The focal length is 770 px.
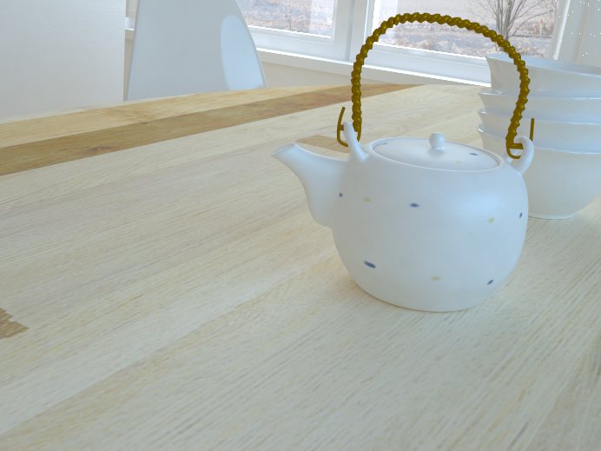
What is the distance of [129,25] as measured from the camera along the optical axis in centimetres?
412

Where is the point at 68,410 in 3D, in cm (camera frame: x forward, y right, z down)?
(42, -12, 10)

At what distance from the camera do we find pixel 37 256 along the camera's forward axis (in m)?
0.60

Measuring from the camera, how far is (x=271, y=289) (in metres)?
0.58

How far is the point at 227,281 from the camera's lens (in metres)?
0.59

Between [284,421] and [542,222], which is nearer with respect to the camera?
[284,421]

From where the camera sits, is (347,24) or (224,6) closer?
(224,6)

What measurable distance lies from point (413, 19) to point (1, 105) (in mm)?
2087

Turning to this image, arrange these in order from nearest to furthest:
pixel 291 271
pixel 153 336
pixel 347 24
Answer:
pixel 153 336 → pixel 291 271 → pixel 347 24

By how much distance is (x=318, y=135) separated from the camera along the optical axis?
1096 mm

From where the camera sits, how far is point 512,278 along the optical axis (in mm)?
645

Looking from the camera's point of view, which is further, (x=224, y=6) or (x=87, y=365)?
(x=224, y=6)

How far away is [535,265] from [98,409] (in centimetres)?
41

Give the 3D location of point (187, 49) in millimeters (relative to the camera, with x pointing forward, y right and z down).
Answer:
(1836, -276, -428)

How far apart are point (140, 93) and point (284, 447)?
145cm

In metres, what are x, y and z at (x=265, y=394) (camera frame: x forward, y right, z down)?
(0.45, -0.02, 0.10)

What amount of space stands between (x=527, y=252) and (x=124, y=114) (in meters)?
0.66

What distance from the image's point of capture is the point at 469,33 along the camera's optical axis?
3.17 meters

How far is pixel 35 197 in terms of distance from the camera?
74 cm

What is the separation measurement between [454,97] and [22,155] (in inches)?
36.5

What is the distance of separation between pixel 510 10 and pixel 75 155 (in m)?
2.56

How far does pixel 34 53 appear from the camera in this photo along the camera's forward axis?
240cm

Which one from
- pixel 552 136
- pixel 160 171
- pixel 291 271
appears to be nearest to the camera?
pixel 291 271
